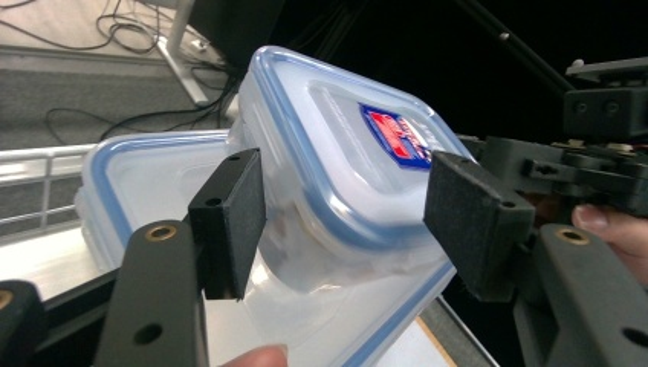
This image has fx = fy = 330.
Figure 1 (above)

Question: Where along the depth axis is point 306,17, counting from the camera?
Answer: around 147 cm

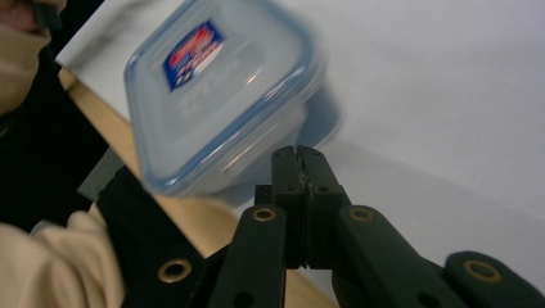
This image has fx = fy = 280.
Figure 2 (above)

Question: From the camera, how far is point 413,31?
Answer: around 14 cm

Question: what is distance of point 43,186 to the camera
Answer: around 45 cm

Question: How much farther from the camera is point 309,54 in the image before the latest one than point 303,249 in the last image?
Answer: 143 cm

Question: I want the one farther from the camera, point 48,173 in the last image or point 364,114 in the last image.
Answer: point 48,173 in the last image

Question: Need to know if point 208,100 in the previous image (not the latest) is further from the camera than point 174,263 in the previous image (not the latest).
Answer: yes

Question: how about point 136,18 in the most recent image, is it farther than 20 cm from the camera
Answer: yes

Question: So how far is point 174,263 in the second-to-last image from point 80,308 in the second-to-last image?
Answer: around 2 cm

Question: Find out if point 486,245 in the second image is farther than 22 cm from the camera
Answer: no

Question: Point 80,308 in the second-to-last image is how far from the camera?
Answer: around 6 cm

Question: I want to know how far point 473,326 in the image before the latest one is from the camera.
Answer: around 151 cm

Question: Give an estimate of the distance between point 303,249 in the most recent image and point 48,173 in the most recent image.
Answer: around 55 cm

